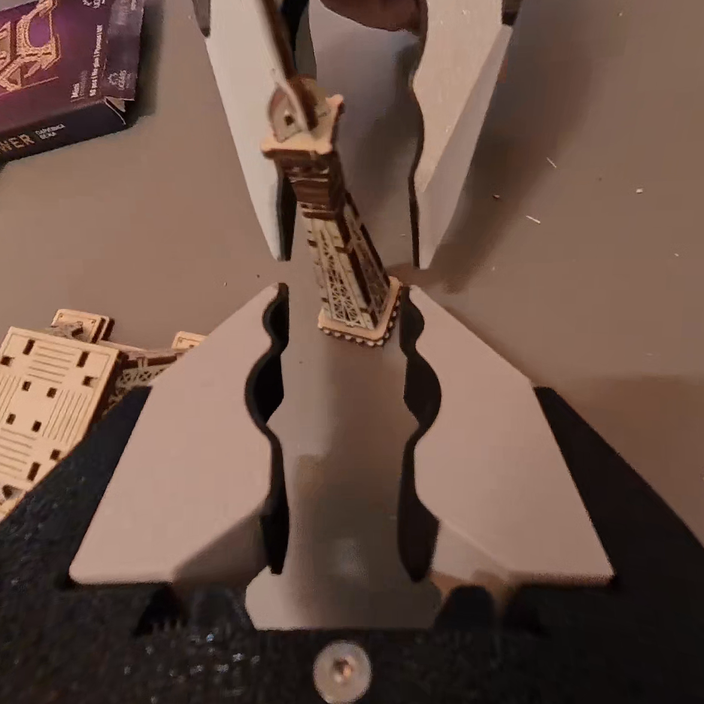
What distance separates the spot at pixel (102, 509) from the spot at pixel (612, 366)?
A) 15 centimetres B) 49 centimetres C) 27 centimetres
A
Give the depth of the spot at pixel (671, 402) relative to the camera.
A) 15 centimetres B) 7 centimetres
A
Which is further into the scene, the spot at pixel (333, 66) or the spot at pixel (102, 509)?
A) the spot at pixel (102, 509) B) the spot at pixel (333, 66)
B
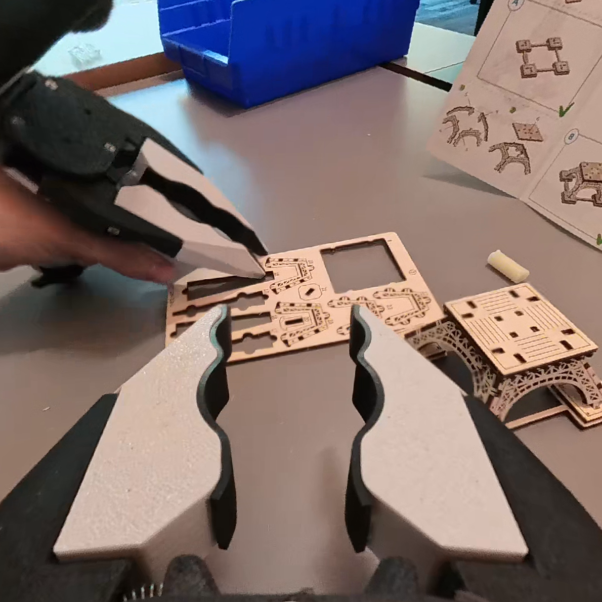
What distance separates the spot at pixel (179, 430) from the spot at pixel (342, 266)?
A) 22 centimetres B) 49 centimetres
A
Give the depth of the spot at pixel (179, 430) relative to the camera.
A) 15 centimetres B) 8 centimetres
B
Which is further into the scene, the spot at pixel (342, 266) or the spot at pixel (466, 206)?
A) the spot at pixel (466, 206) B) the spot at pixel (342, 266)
A
